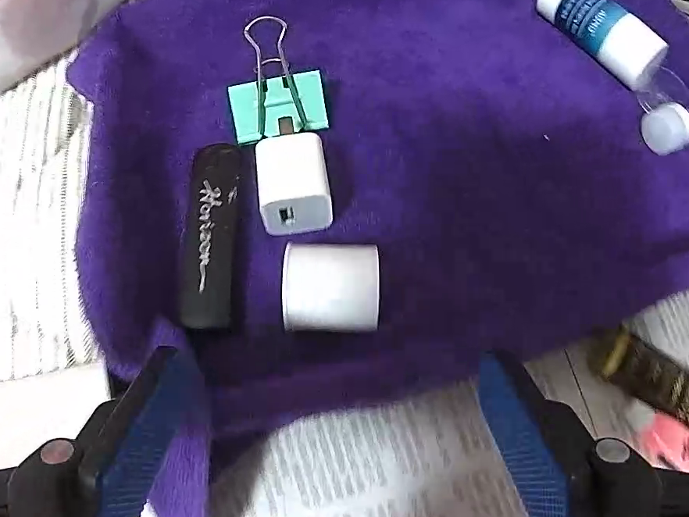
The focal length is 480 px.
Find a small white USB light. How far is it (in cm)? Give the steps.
Position in the image: (294, 184)
Endpoints: (284, 133), (300, 233)
Apparent span = √((300 - 284)² + (233 - 133)²) = 101 px
True span ≈ 3.9 cm
Depth = focal length · true span / apparent span = 480 · 3.9 / 101 = 18.5 cm
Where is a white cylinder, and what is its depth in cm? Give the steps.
Position in the image: (331, 287)
Endpoints: (282, 286), (380, 289)
Apparent span = √((380 - 282)² + (289 - 286)²) = 98 px
True span ≈ 3.2 cm
Depth = focal length · true span / apparent span = 480 · 3.2 / 98 = 15.7 cm
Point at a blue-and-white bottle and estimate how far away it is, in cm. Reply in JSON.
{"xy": [601, 25], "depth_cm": 21.3}
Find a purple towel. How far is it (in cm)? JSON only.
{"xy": [444, 172], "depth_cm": 20.3}
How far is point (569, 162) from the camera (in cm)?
20.5
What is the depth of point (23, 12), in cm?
20.0
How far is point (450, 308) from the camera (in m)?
0.176
